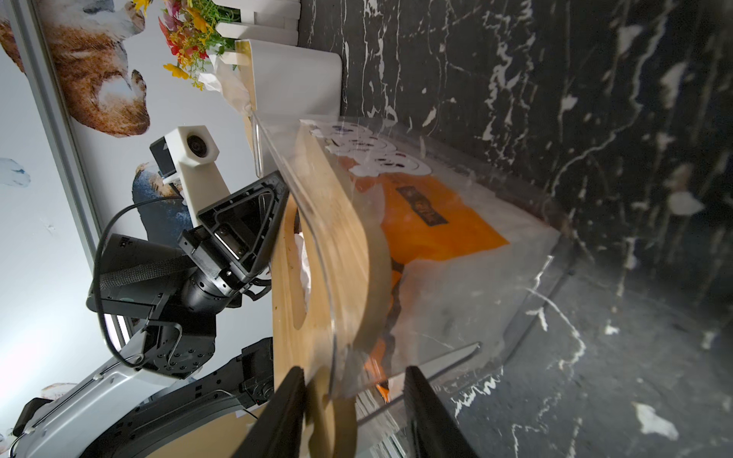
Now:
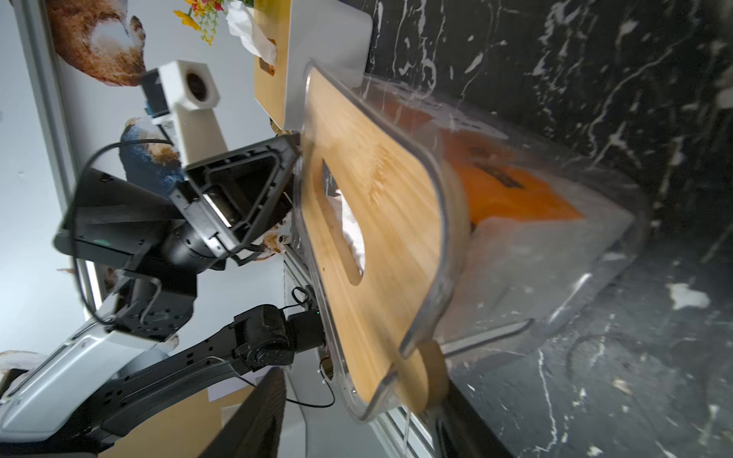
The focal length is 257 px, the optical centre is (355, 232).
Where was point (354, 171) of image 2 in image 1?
moved
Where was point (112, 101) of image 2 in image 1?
[122, 151]
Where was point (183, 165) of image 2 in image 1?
moved
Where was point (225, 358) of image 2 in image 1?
[232, 392]
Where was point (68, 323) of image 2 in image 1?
[102, 356]
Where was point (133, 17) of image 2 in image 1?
[133, 71]
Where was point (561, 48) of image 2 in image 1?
[506, 115]
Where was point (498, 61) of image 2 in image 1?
[450, 119]
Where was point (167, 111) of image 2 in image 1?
moved
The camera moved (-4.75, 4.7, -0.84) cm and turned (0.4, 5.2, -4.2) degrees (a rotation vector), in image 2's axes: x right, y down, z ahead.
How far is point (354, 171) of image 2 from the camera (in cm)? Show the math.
Match in image 1: it moved, so can't triangulate
Estimated depth ~ 11.4 cm
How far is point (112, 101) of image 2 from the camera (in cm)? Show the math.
Match in image 1: (122, 151)
Lens distortion: small, but non-square pixels can throw off triangulation
Estimated depth ~ 49.8 cm
